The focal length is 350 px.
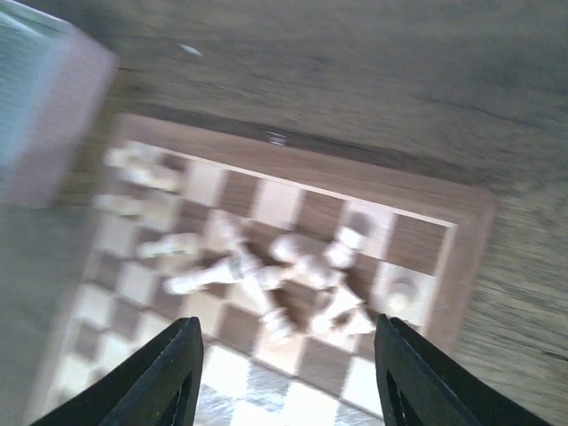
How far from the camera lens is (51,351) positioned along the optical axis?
287mm

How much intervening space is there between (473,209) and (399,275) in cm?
5.7

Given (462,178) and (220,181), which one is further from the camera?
(220,181)

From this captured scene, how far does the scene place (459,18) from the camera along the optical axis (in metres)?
0.237

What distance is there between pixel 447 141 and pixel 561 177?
68 mm

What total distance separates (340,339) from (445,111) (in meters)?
0.166

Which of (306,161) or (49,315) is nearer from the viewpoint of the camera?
(306,161)

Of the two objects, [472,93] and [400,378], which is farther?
[472,93]

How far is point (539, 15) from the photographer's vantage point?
22.1 centimetres

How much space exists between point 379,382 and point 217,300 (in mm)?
165

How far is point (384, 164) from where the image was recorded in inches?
9.52

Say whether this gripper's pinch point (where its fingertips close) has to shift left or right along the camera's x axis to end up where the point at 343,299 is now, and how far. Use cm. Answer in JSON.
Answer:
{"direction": "right", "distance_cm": 3.4}

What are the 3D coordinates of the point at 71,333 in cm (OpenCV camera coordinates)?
(-17.3, 9.9, 28.2)

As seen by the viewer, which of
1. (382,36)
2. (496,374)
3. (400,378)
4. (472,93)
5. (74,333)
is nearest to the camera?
(400,378)

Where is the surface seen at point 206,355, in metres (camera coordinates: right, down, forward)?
(-0.053, 0.100, 0.241)

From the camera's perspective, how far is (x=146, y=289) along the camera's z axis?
0.862ft

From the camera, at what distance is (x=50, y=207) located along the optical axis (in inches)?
13.45

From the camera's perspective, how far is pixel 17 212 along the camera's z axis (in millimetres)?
356

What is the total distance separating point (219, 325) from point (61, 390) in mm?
157

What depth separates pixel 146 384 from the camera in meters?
0.063

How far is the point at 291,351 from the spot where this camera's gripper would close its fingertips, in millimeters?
138

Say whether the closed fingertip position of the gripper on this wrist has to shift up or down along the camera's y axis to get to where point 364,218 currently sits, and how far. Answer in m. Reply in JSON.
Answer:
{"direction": "up", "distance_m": 0.031}

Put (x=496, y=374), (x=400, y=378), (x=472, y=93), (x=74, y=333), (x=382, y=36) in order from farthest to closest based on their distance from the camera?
(x=74, y=333) > (x=382, y=36) > (x=472, y=93) > (x=496, y=374) > (x=400, y=378)

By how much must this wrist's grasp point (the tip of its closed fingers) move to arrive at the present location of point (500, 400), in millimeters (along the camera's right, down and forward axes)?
(34, -4, -40)

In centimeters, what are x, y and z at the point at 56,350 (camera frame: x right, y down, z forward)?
(-18.8, 11.4, 28.5)

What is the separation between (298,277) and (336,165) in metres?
0.077

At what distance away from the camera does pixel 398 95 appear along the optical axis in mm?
244
